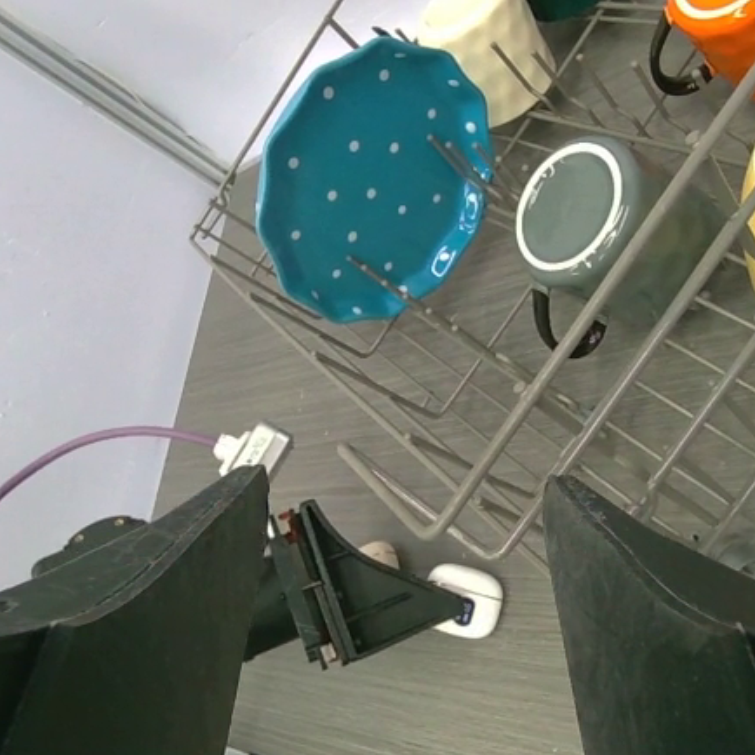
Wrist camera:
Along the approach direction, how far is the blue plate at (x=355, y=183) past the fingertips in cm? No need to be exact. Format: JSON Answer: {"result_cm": 34}
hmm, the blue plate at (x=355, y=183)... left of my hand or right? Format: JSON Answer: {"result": "left"}
